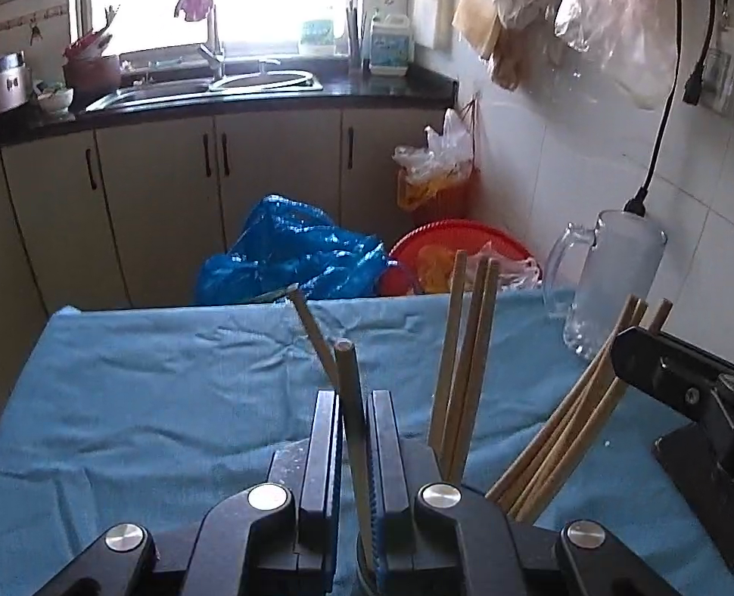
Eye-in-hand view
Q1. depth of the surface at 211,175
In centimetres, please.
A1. approx. 129.0 centimetres

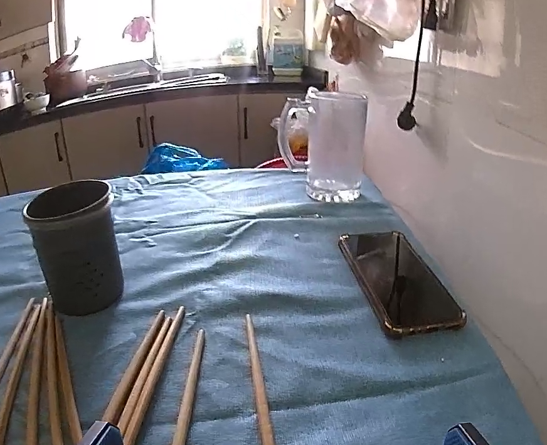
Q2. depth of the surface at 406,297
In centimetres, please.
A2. approx. 33.0 centimetres

